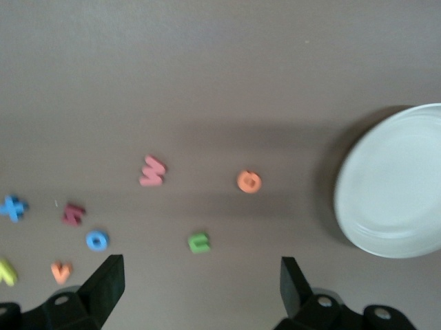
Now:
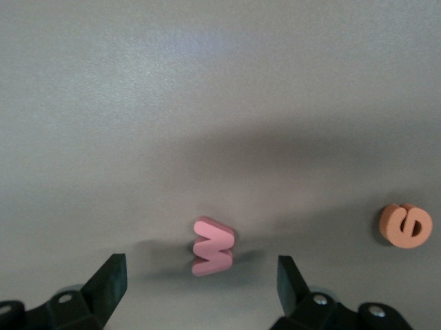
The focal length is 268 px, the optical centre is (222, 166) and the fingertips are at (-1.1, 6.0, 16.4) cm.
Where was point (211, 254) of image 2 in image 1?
[151, 175]
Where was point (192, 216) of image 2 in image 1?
[145, 153]
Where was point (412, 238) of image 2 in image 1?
[251, 188]
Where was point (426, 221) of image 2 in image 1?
[257, 179]
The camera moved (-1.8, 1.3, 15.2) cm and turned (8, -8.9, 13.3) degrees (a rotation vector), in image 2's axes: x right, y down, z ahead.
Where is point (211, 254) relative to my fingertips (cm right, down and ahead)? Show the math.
In image 1: (151, 175)
Lens distortion: small
Corrected for the turn = (151, 175) rotated by (-8, 8.9, -13.3) degrees = (201, 223)
Parallax in y = 223 - 254 = -31 px
Pixels from centre = 223 - 166 = 57 px
Depth = (focal length * move down - pixels from centre * move ahead) / parallax = (268 * 1.3 - 57 * 15.2) / (-31) = (348.4 - 866.4) / (-31) = -518 / (-31) = 16.7 cm
Right of the camera = (x - centre x) * depth / focal length = (211 - 222) * 16.7 / 268 = -0.7 cm
Down from the camera = (y - centre y) * depth / focal length = (254 - 166) * 16.7 / 268 = 5.5 cm
From the fingertips = (right, down, depth) - fingertips = (-0.7, 5.5, 16.7) - (-1.1, 6.0, 16.4) = (0.4, -0.5, 0.3) cm
Is that point where the fingertips would close? yes
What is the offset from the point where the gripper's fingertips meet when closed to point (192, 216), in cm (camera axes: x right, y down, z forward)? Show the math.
In image 1: (145, 153)
Lens distortion: small
Corrected for the turn = (145, 153) rotated by (-8, 8.9, -13.3) degrees = (191, 203)
Parallax in y = 203 - 216 = -13 px
Pixels from centre = 203 - 166 = 37 px
Depth = (focal length * move down - pixels from centre * move ahead) / parallax = (268 * 1.3 - 37 * 15.2) / (-13) = (348.4 - 562.4) / (-13) = -214 / (-13) = 16.5 cm
Right of the camera = (x - centre x) * depth / focal length = (192 - 222) * 16.5 / 268 = -1.8 cm
Down from the camera = (y - centre y) * depth / focal length = (216 - 166) * 16.5 / 268 = 3.1 cm
From the fingertips = (right, down, depth) - fingertips = (-1.8, 3.1, 16.5) - (-1.1, 6.0, 16.4) = (-0.7, -2.9, 0.1) cm
Is that point where the fingertips would close? no
